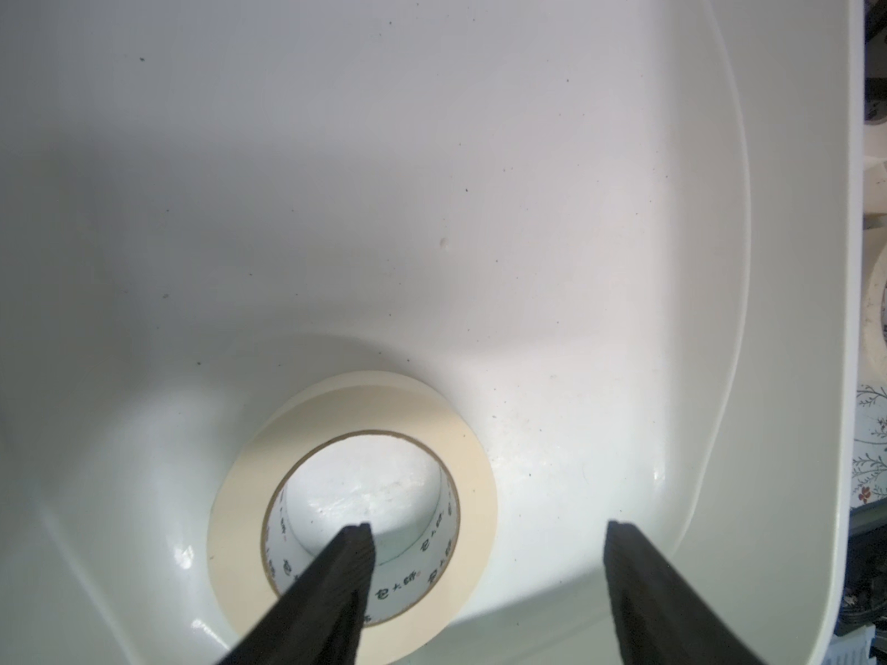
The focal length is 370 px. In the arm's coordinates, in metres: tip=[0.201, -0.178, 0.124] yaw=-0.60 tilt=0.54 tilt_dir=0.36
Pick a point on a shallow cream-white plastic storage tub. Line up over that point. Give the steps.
Shallow cream-white plastic storage tub: at (530, 204)
Where the gripper would land: (430, 451)
Offset right in the picture ≈ 0.062 m
Offset up in the picture ≈ 0.113 m
Picture right, in the arm's axes = (cos(yaw), sin(yaw)) = (cos(-0.60), sin(-0.60)) = (0.825, -0.565)
Picture up, in the arm's axes = (-sin(yaw), cos(yaw)) = (0.565, 0.825)
Move = offset right × picture right + offset up × picture up = 0.062 × (0.825, -0.565) + 0.113 × (0.565, 0.825) = (0.115, 0.058) m
New position = tip + move = (0.201, -0.178) + (0.115, 0.058) = (0.316, -0.120) m
Length of the move = √(0.115² + 0.058²) = 0.129 m
Lined up before the move (within 0.02 m)? 0.129 ≥ 0.02, so no
